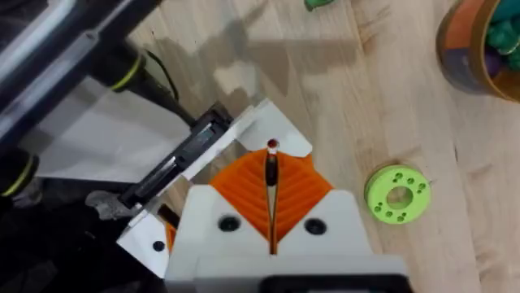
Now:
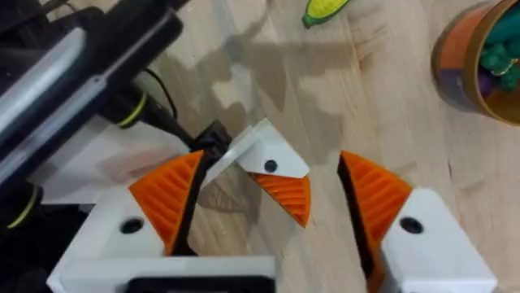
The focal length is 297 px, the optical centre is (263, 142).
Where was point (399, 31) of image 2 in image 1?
[403, 12]
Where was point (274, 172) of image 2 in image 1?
[276, 150]
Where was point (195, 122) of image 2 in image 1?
[197, 107]
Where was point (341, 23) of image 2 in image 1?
[344, 4]
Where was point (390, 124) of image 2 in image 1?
[394, 108]
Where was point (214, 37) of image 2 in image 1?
[216, 22]
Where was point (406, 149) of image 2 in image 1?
[411, 133]
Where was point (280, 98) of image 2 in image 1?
[283, 83]
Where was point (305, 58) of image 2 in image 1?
[308, 41]
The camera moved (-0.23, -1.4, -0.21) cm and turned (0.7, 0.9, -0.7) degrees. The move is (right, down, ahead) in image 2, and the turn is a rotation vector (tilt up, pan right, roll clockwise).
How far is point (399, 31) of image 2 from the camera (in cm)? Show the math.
Same point in image 1: (403, 12)
Lens distortion: small
With the camera's turn undone = (403, 12) rotated by (-0.7, -0.9, 0.7) degrees = (398, 19)
Shift in y = 19 - 31 = -12 px
Pixels from centre = 19 - 142 = -123 px
Depth = (focal length * move down - pixels from centre * move ahead) / shift = (297 * (-1.4) - (-123) * (-0.21)) / (-12) = (-415.8 - 25.83) / (-12) = -441.63 / (-12) = 36.8 cm
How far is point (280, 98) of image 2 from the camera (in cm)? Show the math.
Same point in image 1: (283, 83)
Lens distortion: small
With the camera's turn undone = (283, 83) rotated by (-0.7, -0.9, 0.7) degrees = (279, 87)
Shift in y = 87 - 98 = -11 px
Pixels from centre = 87 - 142 = -55 px
Depth = (focal length * move down - pixels from centre * move ahead) / shift = (297 * (-1.4) - (-55) * (-0.21)) / (-11) = (-415.8 - 11.55) / (-11) = -427.35 / (-11) = 38.9 cm
